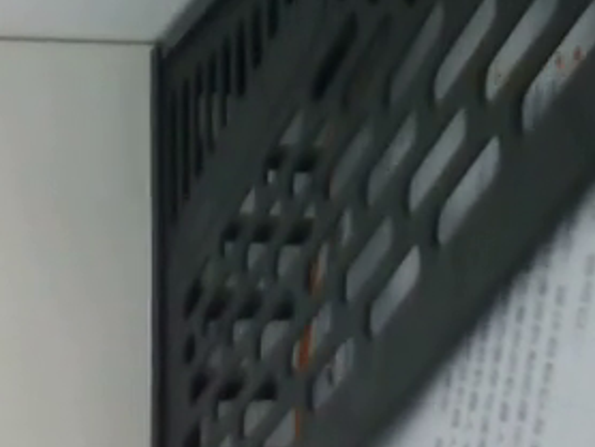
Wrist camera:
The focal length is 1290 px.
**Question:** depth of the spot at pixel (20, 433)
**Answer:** 15.6 in

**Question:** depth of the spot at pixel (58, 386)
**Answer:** 15.9 in

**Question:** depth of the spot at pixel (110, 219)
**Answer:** 16.7 in

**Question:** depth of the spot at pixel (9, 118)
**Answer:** 16.5 in

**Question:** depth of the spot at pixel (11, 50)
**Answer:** 16.7 in

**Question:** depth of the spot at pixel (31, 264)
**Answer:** 16.1 in

